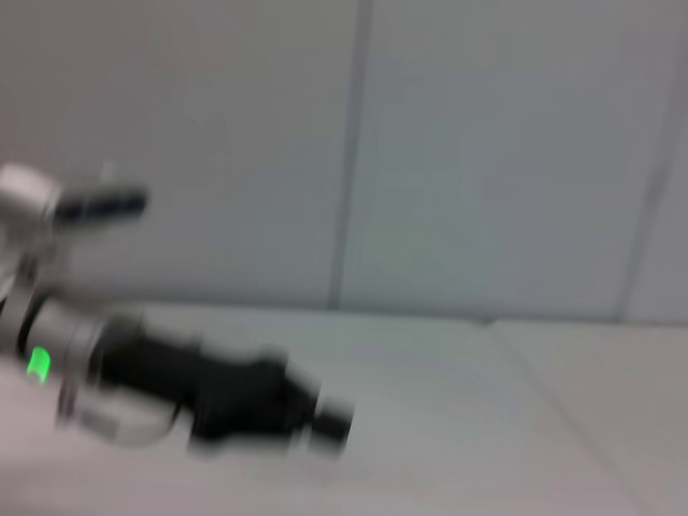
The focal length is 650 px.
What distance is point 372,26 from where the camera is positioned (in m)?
0.665

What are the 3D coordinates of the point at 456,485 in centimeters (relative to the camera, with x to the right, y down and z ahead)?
(8.0, 17.2, 50.1)

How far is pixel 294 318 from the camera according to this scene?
2.383ft

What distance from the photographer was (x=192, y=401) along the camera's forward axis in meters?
0.363

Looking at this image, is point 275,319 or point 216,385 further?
point 275,319

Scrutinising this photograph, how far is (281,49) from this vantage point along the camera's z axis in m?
0.663

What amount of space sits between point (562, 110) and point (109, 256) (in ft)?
1.739

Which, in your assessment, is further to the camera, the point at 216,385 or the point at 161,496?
the point at 161,496

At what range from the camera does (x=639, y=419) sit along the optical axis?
62.5 centimetres

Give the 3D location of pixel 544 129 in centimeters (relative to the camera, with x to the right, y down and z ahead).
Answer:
(21.6, -14.6, 73.2)

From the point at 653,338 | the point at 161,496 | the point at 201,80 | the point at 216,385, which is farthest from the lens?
the point at 653,338

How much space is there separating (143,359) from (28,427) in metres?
0.201

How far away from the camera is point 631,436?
1.952ft

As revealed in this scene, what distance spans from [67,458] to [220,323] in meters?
0.244

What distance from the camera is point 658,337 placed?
0.806 meters

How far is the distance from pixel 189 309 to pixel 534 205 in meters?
0.414

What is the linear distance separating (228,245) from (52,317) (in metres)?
0.393

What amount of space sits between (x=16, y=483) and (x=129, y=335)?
0.166 meters

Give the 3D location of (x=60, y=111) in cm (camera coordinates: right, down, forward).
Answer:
(-28.8, -14.8, 65.4)

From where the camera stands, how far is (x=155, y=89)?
2.166ft

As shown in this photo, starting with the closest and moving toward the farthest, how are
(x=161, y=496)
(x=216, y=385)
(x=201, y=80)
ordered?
(x=216, y=385)
(x=161, y=496)
(x=201, y=80)

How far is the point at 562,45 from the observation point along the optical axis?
0.698 meters

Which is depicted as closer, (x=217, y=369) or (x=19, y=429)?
(x=217, y=369)
